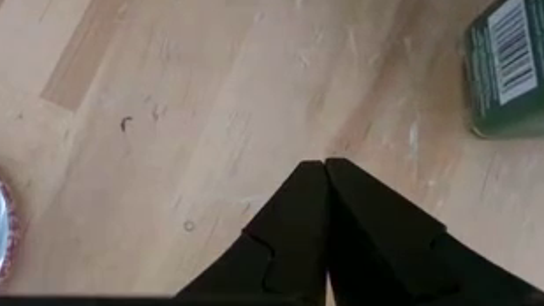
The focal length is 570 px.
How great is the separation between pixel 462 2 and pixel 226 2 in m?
0.09

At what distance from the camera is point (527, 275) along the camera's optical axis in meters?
0.20

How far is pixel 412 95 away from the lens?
20.7 centimetres

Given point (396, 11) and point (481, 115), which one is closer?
point (481, 115)

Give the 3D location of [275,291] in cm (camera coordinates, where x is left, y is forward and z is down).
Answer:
(0.0, 6.2, 1.4)

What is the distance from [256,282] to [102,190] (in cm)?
14.1

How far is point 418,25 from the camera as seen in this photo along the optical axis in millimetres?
211

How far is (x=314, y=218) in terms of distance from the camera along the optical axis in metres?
0.08

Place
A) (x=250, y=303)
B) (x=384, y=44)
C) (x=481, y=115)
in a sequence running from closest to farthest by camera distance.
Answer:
(x=250, y=303)
(x=481, y=115)
(x=384, y=44)

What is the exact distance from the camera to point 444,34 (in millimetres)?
211

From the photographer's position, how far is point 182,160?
19.8 centimetres

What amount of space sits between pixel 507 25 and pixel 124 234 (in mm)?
136

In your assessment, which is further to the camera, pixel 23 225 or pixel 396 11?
pixel 396 11

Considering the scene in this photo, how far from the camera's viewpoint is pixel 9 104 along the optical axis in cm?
19.6

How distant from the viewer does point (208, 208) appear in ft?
0.64

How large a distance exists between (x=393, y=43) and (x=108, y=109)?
106 mm

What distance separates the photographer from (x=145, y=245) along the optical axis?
0.19 metres

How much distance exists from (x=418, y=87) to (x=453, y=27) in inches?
1.11

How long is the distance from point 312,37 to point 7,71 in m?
0.11

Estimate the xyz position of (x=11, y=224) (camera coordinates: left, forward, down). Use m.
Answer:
(0.083, 0.182, 0.022)

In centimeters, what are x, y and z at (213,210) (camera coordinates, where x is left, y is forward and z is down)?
(2.0, 19.6, 1.9)

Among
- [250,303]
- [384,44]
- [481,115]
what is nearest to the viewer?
[250,303]
